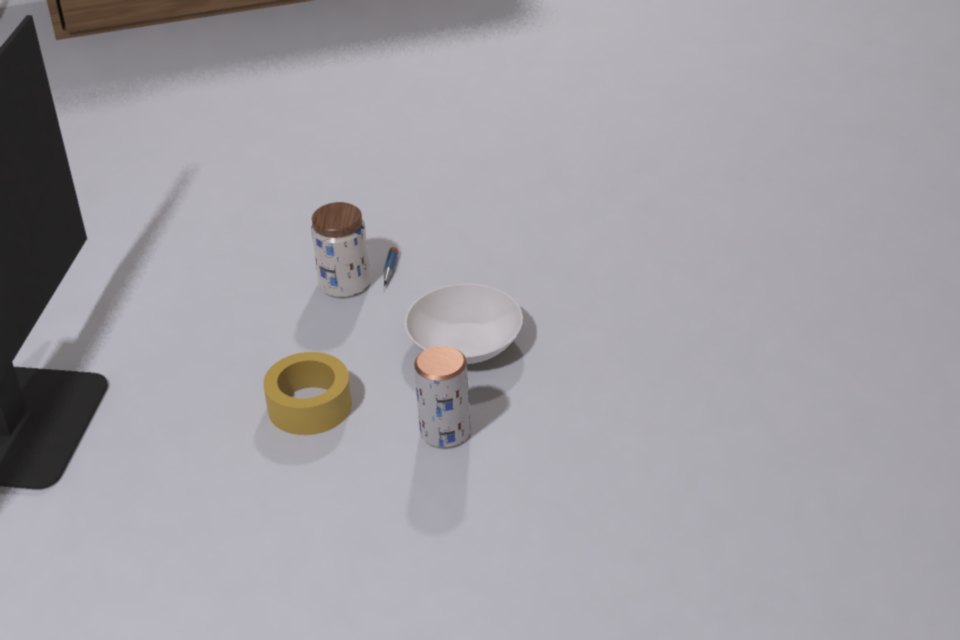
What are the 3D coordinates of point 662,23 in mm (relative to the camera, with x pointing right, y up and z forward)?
(339, 551, 2810)

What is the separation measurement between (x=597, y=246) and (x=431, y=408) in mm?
494

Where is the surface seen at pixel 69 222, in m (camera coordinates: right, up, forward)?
(-0.567, 0.135, 2.089)

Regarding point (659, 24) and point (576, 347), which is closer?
point (576, 347)

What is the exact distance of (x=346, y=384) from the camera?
197.2cm

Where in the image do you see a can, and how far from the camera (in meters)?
[442, 396], 1.881 meters

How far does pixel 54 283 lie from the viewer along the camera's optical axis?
2.054 m

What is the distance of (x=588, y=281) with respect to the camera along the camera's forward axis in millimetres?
2203

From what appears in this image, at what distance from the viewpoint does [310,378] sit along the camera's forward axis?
203.3 cm

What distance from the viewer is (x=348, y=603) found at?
1744 mm

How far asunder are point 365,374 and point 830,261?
2.320ft

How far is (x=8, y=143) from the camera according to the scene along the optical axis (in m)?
1.892

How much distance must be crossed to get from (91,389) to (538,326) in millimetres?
619

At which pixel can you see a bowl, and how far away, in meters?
[465,320], 2.135 meters

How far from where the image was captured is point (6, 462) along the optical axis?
6.354ft

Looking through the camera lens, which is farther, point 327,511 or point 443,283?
point 443,283

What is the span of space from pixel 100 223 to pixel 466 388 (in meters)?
0.779

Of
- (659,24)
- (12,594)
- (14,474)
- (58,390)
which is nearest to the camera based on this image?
(12,594)

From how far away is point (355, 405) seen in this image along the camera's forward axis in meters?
2.011
